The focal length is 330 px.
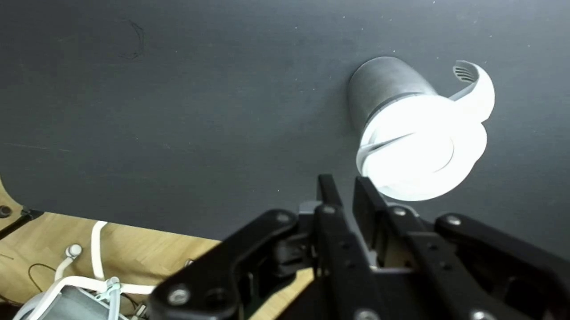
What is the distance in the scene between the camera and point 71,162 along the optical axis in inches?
23.83

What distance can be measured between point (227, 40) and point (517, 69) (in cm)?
39.9

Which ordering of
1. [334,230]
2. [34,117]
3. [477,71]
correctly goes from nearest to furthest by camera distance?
[334,230], [477,71], [34,117]

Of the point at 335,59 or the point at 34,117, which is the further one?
the point at 34,117

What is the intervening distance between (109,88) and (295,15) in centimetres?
32.3

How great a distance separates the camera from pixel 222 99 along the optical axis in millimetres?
513

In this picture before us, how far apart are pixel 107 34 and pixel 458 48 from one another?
1.661 feet

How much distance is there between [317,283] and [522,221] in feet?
1.90

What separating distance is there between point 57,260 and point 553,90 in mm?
2278

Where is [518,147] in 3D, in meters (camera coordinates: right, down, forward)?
(0.340, -0.021, 0.480)

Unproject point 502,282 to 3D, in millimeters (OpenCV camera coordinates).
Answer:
(69, 38, 104)

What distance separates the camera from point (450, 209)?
537mm

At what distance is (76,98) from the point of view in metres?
0.55

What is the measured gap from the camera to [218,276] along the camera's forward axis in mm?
90

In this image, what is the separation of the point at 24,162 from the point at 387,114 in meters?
0.69

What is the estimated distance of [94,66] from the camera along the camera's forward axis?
1.708ft

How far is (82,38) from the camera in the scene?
0.50m

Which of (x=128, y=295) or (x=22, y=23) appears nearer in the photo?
(x=22, y=23)

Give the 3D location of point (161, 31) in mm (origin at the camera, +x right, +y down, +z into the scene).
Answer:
(-185, -192, 483)

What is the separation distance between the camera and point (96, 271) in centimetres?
139.8

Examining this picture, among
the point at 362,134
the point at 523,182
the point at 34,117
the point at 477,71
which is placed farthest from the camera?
the point at 34,117

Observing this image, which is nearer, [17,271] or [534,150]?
[534,150]

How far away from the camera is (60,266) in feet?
5.71
